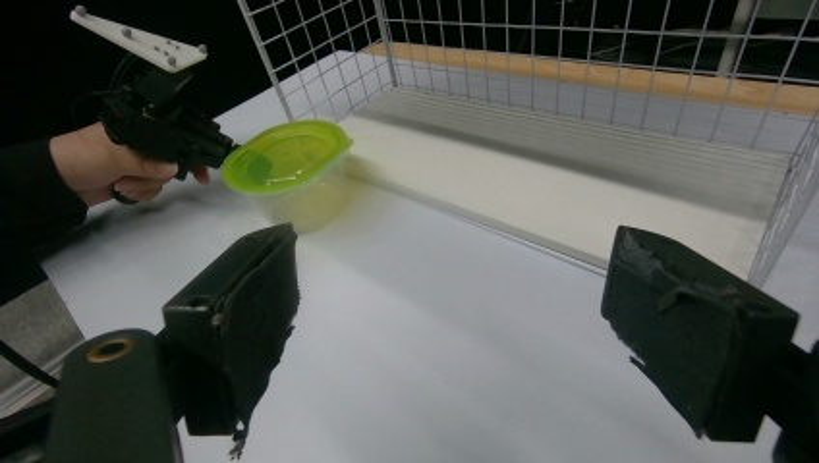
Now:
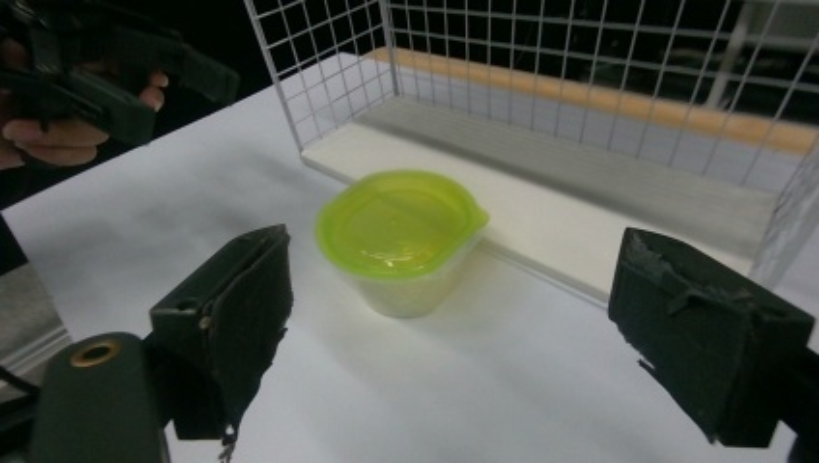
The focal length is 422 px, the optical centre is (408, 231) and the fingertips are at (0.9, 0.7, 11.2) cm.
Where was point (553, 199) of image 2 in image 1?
[555, 175]
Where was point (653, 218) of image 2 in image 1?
[659, 187]
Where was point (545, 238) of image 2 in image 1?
[547, 213]
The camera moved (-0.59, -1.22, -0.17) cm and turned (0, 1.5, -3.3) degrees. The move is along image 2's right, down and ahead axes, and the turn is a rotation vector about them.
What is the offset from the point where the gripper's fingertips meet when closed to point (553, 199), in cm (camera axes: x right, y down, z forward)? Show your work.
Same point in image 1: (555, 175)
Lens distortion: small
With the camera's turn undone = (555, 175) rotated by (0, -1.5, 3.3) degrees = (546, 184)
Parallax in y = 184 − 199 = -15 px
Pixels from centre = 184 − 231 = -47 px
Depth = (focal length × move down − pixels from centre × move ahead) / parallax = (422 × (-1.22) − (-47) × (-0.17)) / (-15) = (-514.84 − 7.99) / (-15) = -522.83 / (-15) = 34.9 cm
Right of the camera = (x − centre x) × depth / focal length = (553 − 408) × 34.9 / 422 = 12.0 cm
Down from the camera = (y − centre y) × depth / focal length = (199 − 231) × 34.9 / 422 = -2.6 cm
Offset = (right, down, depth) − fingertips = (12.0, -2.6, 34.9) − (0.9, 0.7, 11.2) = (11.1, -3.3, 23.7) cm
Between the fingers? no
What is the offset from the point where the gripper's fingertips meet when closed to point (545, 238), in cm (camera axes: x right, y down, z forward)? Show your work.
Same point in image 1: (547, 213)
Lens distortion: small
With the camera's turn undone = (547, 213) rotated by (0, -1.5, 3.3) degrees = (536, 221)
Parallax in y = 221 − 238 = -17 px
Pixels from centre = 221 − 231 = -10 px
Depth = (focal length × move down − pixels from centre × move ahead) / parallax = (422 × (-1.22) − (-10) × (-0.17)) / (-17) = (-514.84 − 1.7) / (-17) = -516.54 / (-17) = 30.4 cm
Right of the camera = (x − centre x) × depth / focal length = (545 − 408) × 30.4 / 422 = 9.9 cm
Down from the camera = (y − centre y) × depth / focal length = (238 − 231) × 30.4 / 422 = 0.5 cm
Offset = (right, down, depth) − fingertips = (9.9, 0.5, 30.4) − (0.9, 0.7, 11.2) = (9.0, -0.2, 19.2) cm
Between the fingers? no
